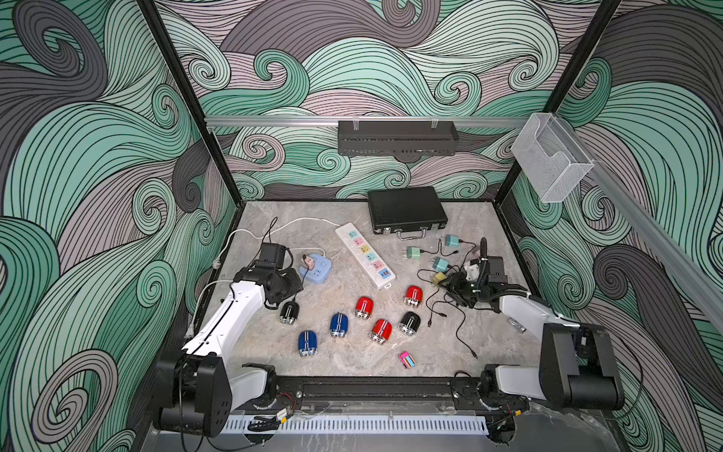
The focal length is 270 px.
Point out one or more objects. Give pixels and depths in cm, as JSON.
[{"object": "black shaver", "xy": [409, 323], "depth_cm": 84.7}, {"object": "green charger adapter", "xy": [413, 253], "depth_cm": 103.4}, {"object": "black usb charging cable", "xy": [440, 251], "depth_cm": 105.6}, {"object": "blue shaver", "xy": [339, 321], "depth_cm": 85.6}, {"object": "white power strip", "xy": [382, 275], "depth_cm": 96.2}, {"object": "black briefcase", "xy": [410, 219], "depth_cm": 107.9}]
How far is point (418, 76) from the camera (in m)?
0.872
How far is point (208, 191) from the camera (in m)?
1.039
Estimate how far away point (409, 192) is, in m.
1.216
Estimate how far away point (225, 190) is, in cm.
117.6
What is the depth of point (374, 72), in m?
0.855
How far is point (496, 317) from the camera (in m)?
0.897
